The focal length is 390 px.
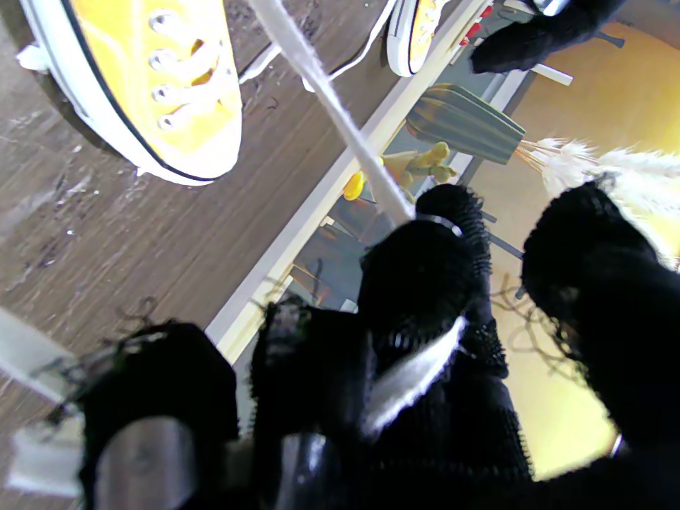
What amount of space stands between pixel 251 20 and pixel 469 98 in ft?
1.505

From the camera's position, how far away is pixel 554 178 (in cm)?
59.5

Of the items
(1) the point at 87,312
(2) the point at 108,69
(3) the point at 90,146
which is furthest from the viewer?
(1) the point at 87,312

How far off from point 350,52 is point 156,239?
0.290 meters

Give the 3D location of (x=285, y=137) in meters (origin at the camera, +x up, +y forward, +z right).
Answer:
(0.128, 0.426, -0.060)

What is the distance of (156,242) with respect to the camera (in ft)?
1.096

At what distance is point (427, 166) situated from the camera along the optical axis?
606 millimetres

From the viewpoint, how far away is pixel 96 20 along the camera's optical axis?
0.144 m

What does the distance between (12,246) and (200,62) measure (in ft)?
0.482

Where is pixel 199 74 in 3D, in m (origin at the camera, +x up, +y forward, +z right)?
(0.089, 0.191, -0.069)

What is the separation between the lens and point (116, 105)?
176mm

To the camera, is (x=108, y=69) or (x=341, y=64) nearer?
(x=108, y=69)

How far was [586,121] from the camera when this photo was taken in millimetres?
611

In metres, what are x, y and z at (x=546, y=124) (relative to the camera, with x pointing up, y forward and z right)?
(0.208, 0.614, 0.329)

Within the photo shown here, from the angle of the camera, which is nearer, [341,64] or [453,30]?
[341,64]

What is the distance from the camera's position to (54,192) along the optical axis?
8.61 inches

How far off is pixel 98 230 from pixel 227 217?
16.1cm

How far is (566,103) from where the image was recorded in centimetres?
62.1

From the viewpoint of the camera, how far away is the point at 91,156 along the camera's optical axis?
227mm

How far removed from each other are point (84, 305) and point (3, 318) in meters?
0.063

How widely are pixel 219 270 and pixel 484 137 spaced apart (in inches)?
17.83

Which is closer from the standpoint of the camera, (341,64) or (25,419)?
(25,419)

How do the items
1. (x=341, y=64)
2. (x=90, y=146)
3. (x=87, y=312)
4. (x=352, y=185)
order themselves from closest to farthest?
(x=90, y=146) < (x=87, y=312) < (x=341, y=64) < (x=352, y=185)
